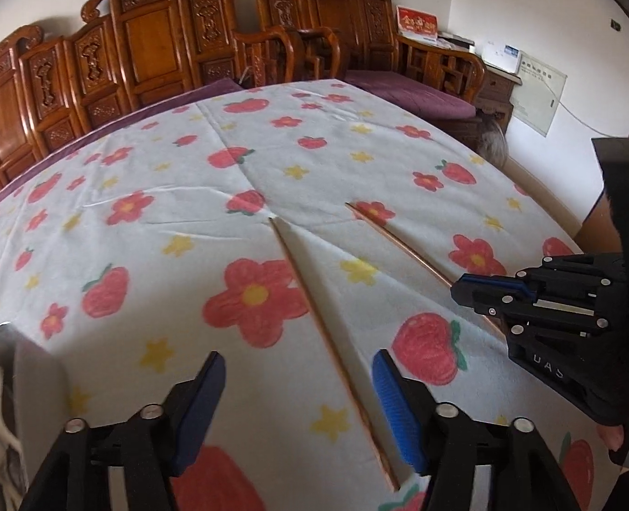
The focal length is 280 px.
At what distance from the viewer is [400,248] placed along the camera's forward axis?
21.4cm

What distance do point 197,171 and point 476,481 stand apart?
0.361 metres

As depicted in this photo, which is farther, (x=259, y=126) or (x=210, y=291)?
(x=259, y=126)

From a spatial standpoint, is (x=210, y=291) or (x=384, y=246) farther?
(x=384, y=246)

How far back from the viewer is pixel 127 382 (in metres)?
0.133

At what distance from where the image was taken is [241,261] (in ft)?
0.656

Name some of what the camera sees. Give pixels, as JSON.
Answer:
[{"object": "tray", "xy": [32, 385]}]

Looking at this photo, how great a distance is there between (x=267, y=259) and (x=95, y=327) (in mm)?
142

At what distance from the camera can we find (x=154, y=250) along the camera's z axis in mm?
205

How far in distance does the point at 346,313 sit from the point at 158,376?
12.4cm

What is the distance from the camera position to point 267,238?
0.216 metres

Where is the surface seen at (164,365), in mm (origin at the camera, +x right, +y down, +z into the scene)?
(-91, 65, 145)

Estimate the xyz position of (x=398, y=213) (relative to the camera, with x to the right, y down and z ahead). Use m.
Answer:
(0.074, -0.038, 0.242)

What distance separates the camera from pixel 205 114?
1.339 ft

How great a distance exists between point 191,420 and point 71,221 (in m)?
0.309

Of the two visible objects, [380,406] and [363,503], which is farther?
[380,406]

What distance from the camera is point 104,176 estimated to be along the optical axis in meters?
0.293

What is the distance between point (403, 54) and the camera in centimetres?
112.9
